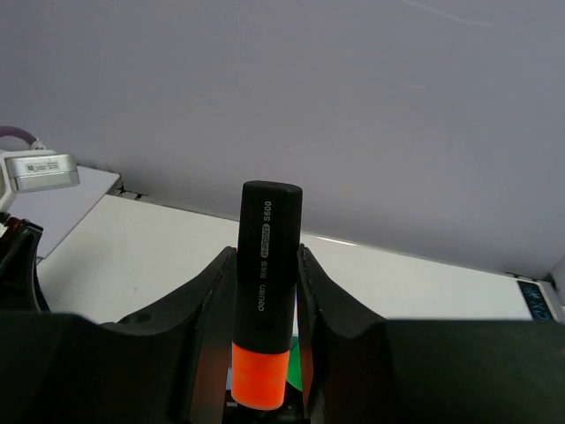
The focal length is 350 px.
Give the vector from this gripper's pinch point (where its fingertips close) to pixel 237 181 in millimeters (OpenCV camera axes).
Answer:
(-67, -74, 408)

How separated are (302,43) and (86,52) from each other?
293 millimetres

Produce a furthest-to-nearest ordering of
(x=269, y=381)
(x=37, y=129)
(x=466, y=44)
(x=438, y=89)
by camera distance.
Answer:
1. (x=37, y=129)
2. (x=438, y=89)
3. (x=466, y=44)
4. (x=269, y=381)

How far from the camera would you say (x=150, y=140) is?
535 millimetres

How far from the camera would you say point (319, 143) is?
0.489 meters

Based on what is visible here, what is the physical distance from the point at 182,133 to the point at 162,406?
19.78 inches

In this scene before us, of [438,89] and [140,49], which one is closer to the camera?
[438,89]

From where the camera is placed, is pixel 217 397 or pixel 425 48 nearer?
pixel 217 397

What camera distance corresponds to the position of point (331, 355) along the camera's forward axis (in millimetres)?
47

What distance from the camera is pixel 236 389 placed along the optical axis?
15.4cm

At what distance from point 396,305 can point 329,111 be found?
273mm

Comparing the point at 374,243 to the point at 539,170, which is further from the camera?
the point at 374,243

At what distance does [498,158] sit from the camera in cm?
45.6

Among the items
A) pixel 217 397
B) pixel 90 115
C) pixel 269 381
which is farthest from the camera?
pixel 90 115

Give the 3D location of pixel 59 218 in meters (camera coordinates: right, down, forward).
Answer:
(-0.325, 0.002, 0.498)

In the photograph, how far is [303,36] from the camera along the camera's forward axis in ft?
1.317

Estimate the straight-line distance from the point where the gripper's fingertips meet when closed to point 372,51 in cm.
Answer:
34.4

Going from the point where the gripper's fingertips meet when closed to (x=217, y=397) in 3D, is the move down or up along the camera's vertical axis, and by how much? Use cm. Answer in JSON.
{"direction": "down", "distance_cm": 3.2}

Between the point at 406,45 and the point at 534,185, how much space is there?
10.64 inches

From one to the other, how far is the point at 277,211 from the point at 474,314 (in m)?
0.443

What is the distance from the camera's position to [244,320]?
0.144 metres

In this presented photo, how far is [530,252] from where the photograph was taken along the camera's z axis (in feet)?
1.798

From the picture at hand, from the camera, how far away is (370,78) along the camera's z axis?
1.376ft

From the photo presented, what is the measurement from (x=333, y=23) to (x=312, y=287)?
0.377 metres

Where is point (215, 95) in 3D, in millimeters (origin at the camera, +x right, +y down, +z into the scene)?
(-91, -165, 469)

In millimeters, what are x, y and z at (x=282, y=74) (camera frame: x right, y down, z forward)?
(-1, -180, 435)

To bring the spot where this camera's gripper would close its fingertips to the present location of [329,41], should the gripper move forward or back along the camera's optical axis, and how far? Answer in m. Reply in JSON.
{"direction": "forward", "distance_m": 0.251}
